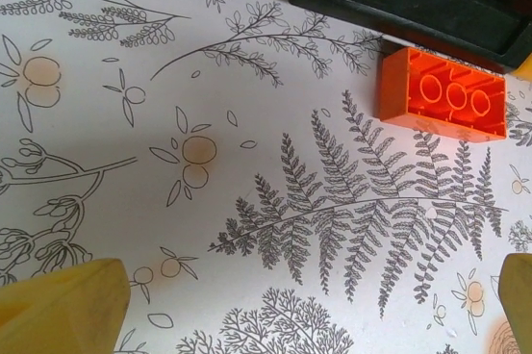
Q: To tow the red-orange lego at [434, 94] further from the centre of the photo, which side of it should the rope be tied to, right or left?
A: right
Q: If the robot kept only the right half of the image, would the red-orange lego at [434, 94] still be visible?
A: yes
